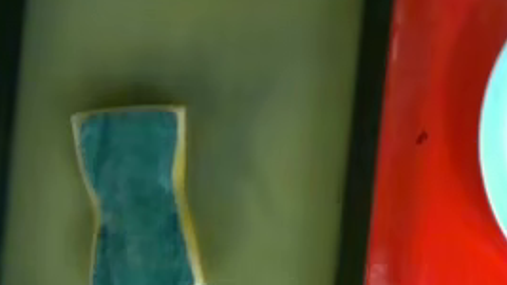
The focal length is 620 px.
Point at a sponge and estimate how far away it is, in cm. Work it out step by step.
Location: (130, 139)
Opposite edges: (94, 207), (185, 197)
Span in the image = sqrt((185 - 94)^2 + (207 - 197)^2) = 92 px
Physical span ≈ 4.4 cm
Distance = focal length * physical span / span in the image = 620 * 4.4 / 92 = 29.7 cm
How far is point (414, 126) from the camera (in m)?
0.327
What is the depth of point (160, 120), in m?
0.293
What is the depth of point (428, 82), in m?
0.327
